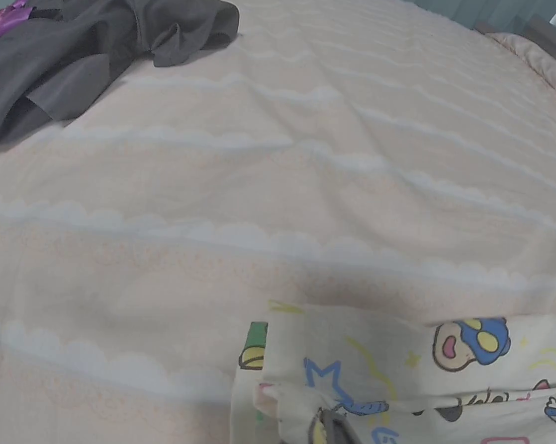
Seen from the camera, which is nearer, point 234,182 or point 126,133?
point 234,182

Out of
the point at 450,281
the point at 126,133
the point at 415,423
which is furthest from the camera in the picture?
the point at 126,133

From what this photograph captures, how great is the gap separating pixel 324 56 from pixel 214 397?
0.335 m

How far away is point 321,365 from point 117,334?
0.096m

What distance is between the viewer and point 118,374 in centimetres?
9.5

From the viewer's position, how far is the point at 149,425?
84mm

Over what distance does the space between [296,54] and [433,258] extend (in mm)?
259

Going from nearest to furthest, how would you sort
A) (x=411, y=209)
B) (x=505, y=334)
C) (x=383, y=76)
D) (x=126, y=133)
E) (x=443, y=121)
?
(x=505, y=334) < (x=411, y=209) < (x=126, y=133) < (x=443, y=121) < (x=383, y=76)

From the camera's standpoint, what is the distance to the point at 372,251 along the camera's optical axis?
0.450 ft

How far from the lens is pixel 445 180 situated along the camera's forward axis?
18.3 centimetres

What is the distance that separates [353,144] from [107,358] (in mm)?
201

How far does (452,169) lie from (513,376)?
169 millimetres

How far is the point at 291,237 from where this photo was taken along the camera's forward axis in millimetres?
139

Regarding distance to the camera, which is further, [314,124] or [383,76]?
[383,76]

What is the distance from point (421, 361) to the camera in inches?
3.67

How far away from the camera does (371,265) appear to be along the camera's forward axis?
0.132 metres

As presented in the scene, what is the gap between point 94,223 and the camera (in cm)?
14.2

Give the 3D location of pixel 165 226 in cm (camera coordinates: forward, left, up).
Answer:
(14.1, 6.2, -0.1)

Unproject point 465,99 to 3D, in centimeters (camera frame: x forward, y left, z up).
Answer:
(29.0, -24.4, 18.4)

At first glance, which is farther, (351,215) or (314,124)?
(314,124)

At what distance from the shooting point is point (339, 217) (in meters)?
0.148

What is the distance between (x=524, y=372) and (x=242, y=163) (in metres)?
0.217

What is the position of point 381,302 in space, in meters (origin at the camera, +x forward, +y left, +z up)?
(0.121, -0.053, -0.040)
